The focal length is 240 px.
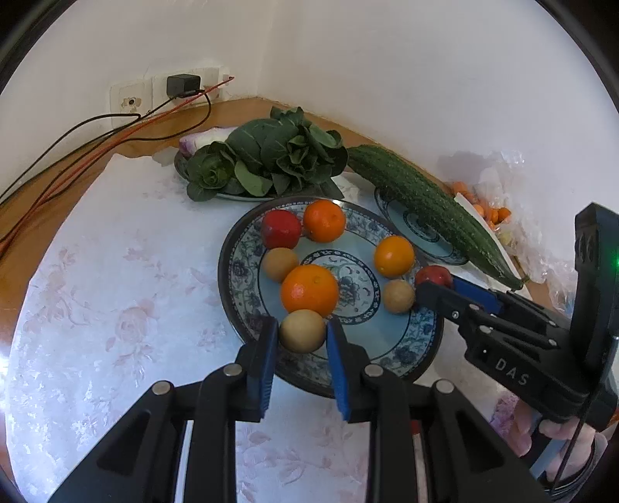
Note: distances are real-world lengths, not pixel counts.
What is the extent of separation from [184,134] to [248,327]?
33.6 cm

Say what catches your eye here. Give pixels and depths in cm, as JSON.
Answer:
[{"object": "red fruit", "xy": [281, 228], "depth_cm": 16.1}, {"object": "blue patterned plate", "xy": [237, 271], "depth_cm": 15.3}, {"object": "small yellow-brown fruit", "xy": [303, 336], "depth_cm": 11.0}]

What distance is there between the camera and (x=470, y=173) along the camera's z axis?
0.395 m

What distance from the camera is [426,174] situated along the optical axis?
0.446 meters

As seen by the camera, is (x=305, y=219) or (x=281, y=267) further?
(x=305, y=219)

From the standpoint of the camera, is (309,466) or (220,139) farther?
(220,139)

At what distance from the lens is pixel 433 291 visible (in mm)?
141

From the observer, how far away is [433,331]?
153 mm

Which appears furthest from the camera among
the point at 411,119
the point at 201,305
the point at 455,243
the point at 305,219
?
the point at 411,119

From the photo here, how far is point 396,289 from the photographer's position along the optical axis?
159mm

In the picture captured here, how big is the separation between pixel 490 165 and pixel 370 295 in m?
0.462

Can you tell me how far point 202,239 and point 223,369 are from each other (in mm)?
124

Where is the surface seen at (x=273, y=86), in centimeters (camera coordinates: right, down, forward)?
(-7.1, -48.3, 50.7)

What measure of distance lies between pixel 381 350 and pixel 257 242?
0.391 feet

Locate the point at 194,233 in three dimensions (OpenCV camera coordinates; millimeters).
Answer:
(-84, -25, 177)

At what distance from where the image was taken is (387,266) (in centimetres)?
17.6

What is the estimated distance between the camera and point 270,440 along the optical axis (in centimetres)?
10.1

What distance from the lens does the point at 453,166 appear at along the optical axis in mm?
411
